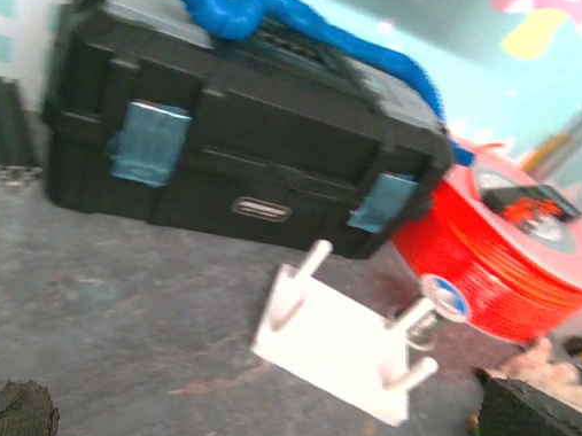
the black toolbox at (269, 139) max extent (mm) ... 396
the black toolbox at (269, 139) physical width (mm) ... 232
